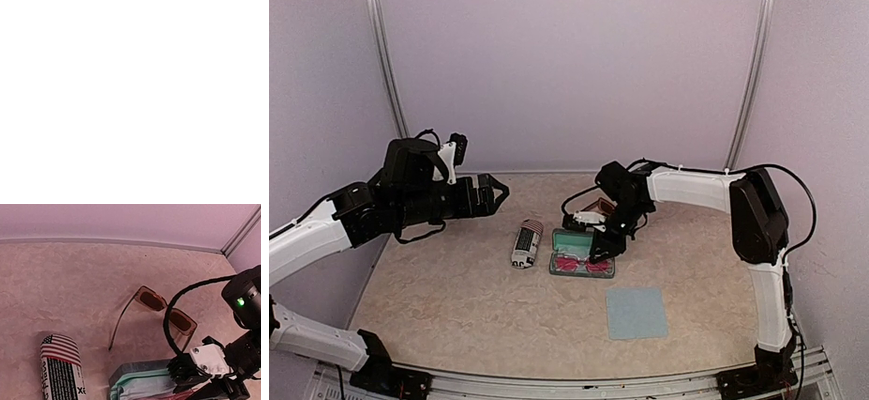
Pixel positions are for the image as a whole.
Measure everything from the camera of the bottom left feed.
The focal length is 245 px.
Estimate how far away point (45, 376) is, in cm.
33.5
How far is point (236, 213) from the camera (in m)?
0.712
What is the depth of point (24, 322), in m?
0.405
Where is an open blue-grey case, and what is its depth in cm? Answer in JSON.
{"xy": [138, 370], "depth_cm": 33.8}
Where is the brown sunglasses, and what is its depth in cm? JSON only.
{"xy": [182, 321], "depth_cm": 50.9}
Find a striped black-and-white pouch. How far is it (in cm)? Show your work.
Pixel: (64, 383)
Endpoints: (42, 388), (84, 382)
Size in the image = sqrt((84 - 42)^2 + (388 - 382)^2) = 42 px
Actual size ≈ 6.2 cm
Depth = focal length * actual size / size in the image = 245 * 6.2 / 42 = 36.2 cm
